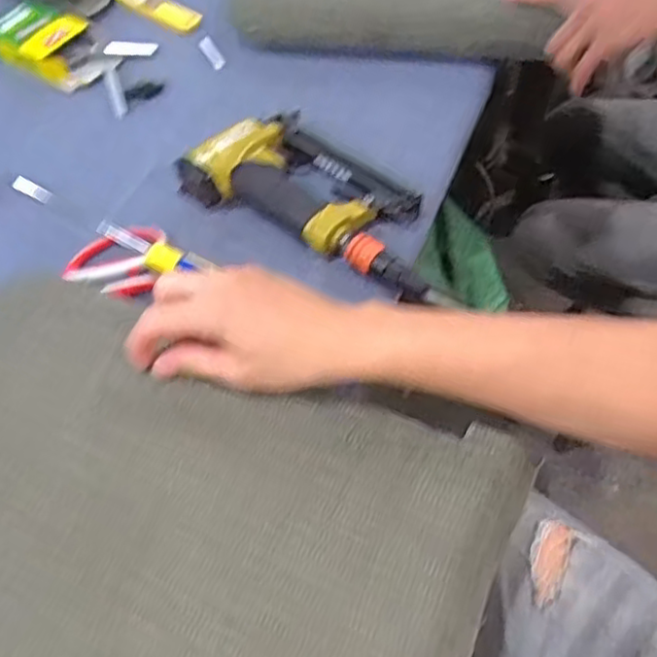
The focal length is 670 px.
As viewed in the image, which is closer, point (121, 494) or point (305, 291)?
point (121, 494)

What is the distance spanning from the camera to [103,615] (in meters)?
0.375

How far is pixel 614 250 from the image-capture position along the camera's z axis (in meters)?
0.883

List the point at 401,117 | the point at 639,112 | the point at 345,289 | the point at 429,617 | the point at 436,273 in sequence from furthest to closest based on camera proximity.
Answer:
the point at 639,112 > the point at 436,273 > the point at 401,117 > the point at 345,289 > the point at 429,617

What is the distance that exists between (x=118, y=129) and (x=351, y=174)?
277 mm

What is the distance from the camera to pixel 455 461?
424mm

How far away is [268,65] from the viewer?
755mm

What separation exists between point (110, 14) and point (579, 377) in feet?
2.471

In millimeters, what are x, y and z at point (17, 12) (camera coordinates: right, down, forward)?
(-371, -378, 806)

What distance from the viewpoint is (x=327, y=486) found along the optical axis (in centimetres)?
41.7

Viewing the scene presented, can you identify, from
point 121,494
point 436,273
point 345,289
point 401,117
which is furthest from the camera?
point 436,273

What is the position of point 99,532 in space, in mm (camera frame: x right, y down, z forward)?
(-137, 122, 404)

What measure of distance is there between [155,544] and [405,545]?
0.482 ft

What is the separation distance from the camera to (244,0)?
84.7 cm

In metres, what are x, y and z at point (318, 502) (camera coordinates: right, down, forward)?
(-0.006, 0.107, 0.412)

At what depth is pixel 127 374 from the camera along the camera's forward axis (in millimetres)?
467

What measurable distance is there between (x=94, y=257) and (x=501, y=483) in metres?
0.401

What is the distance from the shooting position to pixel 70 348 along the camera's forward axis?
1.596 feet

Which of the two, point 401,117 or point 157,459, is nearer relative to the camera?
point 157,459

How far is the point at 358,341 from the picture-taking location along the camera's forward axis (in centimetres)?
42.3

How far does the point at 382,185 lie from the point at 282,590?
15.00 inches

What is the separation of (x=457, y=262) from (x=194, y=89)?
38.8cm

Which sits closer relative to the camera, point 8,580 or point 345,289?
point 8,580
